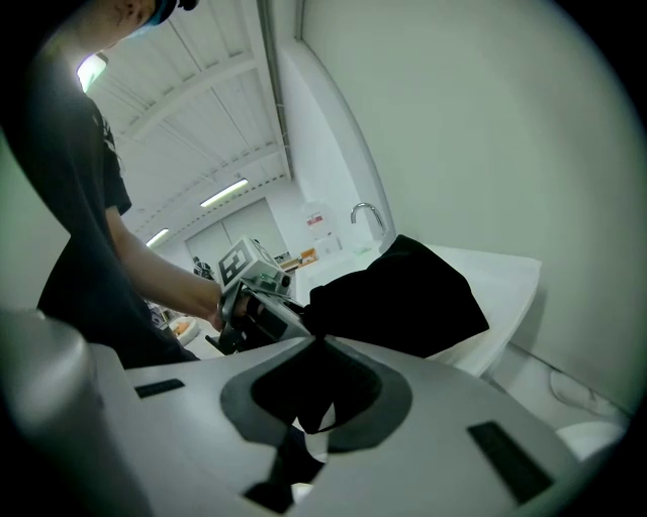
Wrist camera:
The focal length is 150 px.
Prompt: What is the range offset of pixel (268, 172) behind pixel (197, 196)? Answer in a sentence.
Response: That's about 0.84 m.

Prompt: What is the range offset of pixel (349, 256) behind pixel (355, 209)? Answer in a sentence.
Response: That's about 0.30 m.

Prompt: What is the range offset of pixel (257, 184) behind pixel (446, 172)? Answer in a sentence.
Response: That's about 3.61 m.

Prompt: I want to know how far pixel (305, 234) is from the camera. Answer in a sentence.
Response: It's about 4.49 m away.

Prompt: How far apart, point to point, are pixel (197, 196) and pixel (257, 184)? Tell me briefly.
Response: Roughly 1.71 m in a straight line.

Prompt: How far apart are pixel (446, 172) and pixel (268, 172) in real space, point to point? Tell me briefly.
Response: About 4.34 m apart.

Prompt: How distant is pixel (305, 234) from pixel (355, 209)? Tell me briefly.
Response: About 3.93 m, straight-line.

